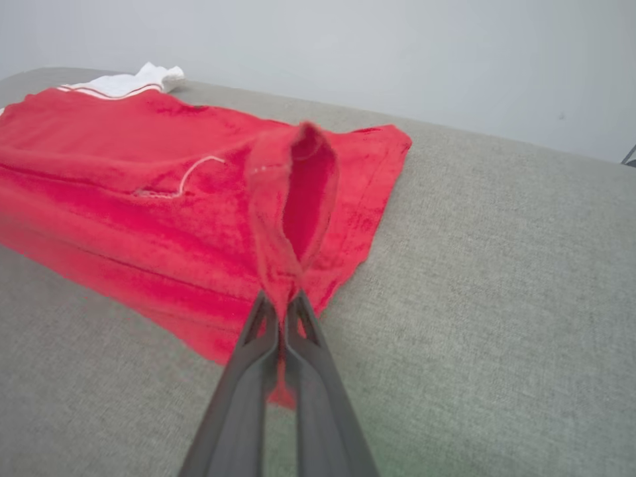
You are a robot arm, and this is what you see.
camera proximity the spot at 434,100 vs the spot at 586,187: The spot at 586,187.
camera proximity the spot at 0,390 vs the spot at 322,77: The spot at 0,390.
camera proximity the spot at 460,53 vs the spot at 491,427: The spot at 491,427.
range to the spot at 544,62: 0.44 m.
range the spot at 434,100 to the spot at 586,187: 0.28 m.
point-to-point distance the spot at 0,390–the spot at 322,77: 0.54 m.
